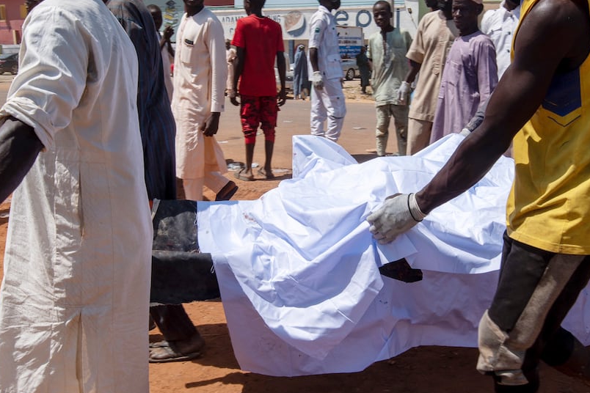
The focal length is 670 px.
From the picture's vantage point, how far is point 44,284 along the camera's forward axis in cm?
219

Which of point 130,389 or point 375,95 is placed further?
point 375,95

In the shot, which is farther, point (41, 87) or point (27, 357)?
point (27, 357)

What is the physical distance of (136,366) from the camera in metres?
2.33

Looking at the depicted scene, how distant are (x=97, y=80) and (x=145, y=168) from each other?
1.52m

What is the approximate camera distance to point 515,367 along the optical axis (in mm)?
2179

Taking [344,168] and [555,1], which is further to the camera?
[344,168]

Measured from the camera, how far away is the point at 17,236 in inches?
87.4

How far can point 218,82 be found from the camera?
587cm

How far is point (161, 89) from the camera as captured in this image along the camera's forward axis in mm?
3690

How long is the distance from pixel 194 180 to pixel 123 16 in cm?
251

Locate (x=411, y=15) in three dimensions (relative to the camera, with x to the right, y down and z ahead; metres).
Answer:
(4.05, -6.30, 22.96)

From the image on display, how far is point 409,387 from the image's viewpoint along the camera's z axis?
3245 mm

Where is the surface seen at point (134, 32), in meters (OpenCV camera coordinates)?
(-0.82, -0.85, 3.49)

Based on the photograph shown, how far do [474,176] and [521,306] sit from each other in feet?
1.48

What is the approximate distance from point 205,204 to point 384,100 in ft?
15.3

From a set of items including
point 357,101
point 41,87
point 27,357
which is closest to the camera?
point 41,87

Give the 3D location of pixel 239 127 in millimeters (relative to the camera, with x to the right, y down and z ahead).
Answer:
(-963, -1218, 11933)

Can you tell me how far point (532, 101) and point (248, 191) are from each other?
5.35m

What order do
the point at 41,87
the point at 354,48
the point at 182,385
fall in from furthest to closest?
the point at 354,48 > the point at 182,385 > the point at 41,87

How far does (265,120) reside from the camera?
7.70 metres

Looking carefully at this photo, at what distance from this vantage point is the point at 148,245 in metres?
2.35

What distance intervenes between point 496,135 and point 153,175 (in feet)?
6.62
